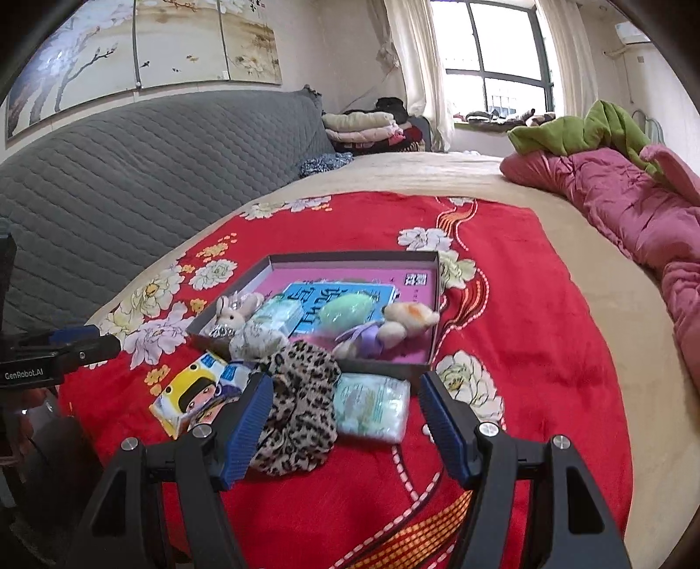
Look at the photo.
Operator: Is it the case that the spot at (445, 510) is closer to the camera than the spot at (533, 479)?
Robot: no
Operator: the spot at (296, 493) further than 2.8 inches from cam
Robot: yes
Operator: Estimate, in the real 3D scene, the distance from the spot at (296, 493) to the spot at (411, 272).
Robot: 13.0 inches
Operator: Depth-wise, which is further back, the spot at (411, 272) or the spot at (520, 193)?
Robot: the spot at (520, 193)
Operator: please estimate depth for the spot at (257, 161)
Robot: 41.3 inches
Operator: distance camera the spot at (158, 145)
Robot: 23.6 inches
